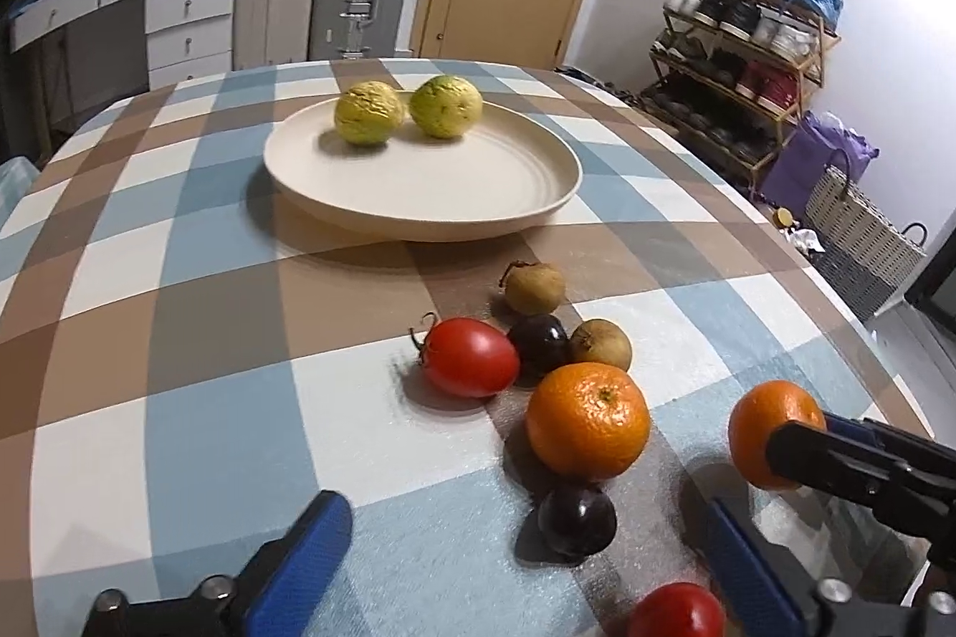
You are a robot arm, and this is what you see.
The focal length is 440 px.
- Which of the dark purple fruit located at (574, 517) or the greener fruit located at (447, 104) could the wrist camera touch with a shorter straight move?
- The dark purple fruit.
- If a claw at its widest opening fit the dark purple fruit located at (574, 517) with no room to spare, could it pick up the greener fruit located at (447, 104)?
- No.
